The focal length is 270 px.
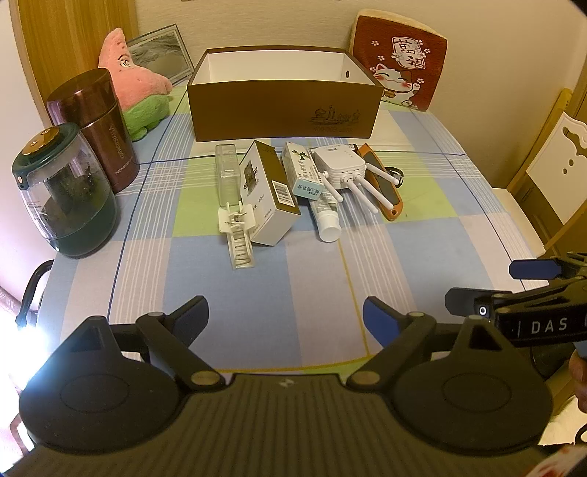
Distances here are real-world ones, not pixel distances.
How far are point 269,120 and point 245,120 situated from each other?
4.2cm

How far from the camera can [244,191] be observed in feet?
1.178

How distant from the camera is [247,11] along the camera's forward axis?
23.05 inches

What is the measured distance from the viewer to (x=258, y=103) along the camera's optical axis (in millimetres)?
425

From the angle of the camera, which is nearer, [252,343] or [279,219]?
[252,343]

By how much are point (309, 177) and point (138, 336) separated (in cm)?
30.3

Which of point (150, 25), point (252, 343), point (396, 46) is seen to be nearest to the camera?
point (252, 343)

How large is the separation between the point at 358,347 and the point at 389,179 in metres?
0.231

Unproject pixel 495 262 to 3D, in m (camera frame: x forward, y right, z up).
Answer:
(0.336, 0.330, -0.046)

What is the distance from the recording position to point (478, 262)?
1.105ft

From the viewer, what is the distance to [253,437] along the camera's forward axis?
0.042 metres

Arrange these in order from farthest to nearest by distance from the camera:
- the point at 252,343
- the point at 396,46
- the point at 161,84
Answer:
the point at 396,46 → the point at 161,84 → the point at 252,343

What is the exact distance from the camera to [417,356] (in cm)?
7.4

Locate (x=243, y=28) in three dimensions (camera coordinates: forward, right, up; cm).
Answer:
(62.6, -12.4, 59.7)

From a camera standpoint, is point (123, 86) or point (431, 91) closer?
point (123, 86)

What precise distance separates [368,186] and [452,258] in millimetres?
163

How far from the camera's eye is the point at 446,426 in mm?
38

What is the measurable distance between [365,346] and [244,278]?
156mm

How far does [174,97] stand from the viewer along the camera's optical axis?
597mm

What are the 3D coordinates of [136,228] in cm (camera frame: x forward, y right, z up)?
(34.9, -21.3, 0.7)

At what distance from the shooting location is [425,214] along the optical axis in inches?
15.35

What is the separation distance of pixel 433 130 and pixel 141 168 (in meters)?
0.645
